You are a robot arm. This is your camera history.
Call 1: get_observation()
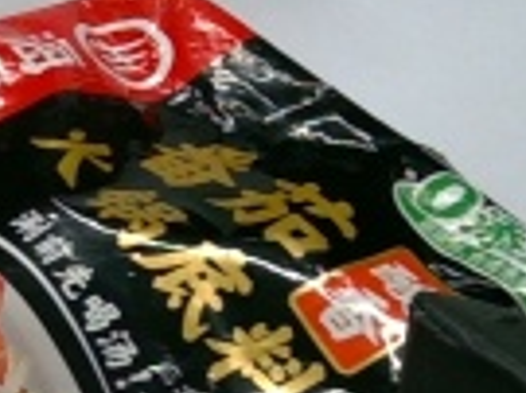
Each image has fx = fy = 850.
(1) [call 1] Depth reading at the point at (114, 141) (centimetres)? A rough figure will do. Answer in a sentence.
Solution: It's about 18 cm away.
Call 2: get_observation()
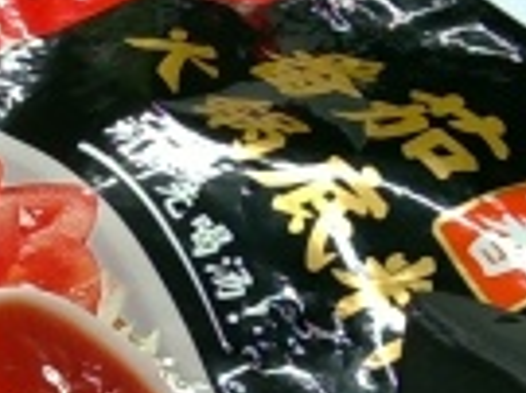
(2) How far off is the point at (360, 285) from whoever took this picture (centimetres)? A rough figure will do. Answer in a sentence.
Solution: The depth is 13 cm.
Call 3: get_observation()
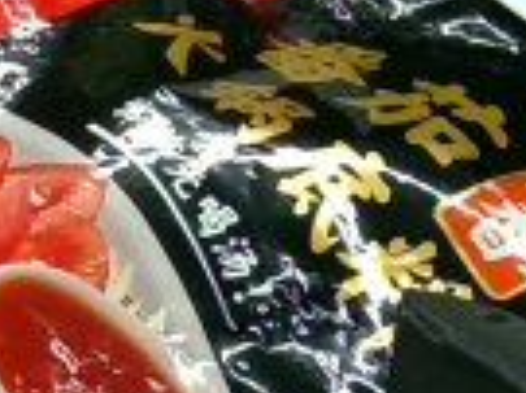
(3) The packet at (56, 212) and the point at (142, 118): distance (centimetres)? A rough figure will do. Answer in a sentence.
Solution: The distance is about 2 cm.
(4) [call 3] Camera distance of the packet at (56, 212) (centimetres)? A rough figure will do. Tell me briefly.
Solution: Around 13 cm.
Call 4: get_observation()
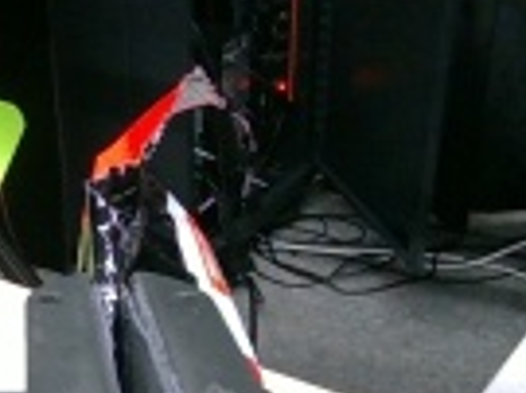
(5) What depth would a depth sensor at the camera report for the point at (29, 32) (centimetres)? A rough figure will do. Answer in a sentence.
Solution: I'd estimate 155 cm.
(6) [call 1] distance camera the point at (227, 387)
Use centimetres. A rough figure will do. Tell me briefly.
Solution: 14 cm or so.
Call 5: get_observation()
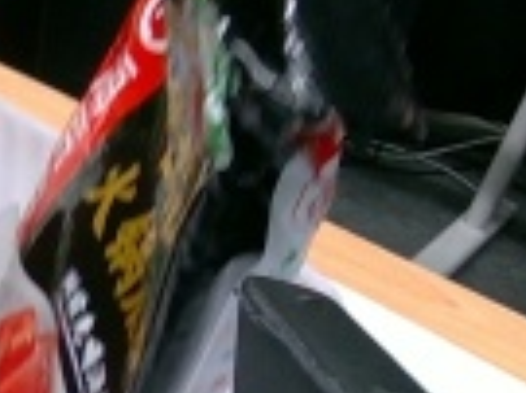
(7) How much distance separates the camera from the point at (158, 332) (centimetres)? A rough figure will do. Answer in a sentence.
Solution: It's 14 cm away.
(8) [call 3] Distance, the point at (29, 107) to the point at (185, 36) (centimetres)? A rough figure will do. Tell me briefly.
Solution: Just about 3 cm.
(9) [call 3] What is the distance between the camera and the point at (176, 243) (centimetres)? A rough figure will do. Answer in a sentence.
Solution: The depth is 13 cm.
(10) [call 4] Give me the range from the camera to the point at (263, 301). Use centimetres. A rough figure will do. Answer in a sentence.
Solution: I'd say 177 cm.
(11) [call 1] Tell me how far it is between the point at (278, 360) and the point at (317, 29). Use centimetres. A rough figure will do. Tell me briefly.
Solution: About 17 cm, straight-line.
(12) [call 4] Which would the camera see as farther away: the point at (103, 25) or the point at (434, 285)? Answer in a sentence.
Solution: The point at (434, 285) is further away.
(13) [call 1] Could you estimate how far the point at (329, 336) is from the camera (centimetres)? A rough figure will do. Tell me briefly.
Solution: Estimated at 15 cm.
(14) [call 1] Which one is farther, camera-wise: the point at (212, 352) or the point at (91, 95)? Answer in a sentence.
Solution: I think the point at (91, 95).
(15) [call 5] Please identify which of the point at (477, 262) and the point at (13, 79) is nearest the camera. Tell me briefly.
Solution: The point at (13, 79), it seems.
